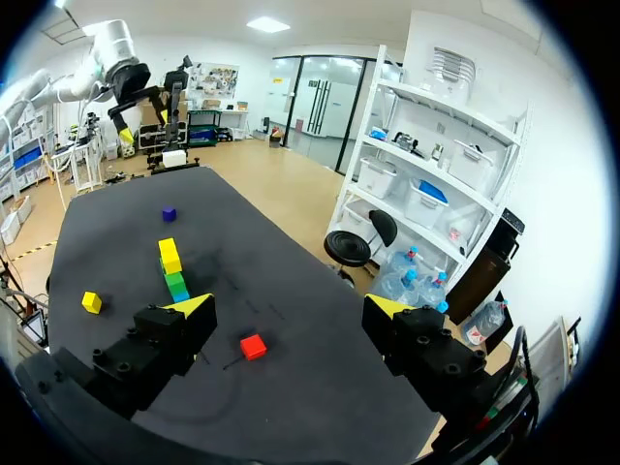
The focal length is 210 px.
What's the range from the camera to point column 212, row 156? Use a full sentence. The image puts point column 212, row 156 at a depth of 3.14 m.
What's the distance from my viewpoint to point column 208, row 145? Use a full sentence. The camera sees point column 208, row 145 at a depth of 3.69 m.
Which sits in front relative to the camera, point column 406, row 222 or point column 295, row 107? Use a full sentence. Comparing how far point column 406, row 222 and point column 295, row 107 are from the camera, the nearer is point column 406, row 222.
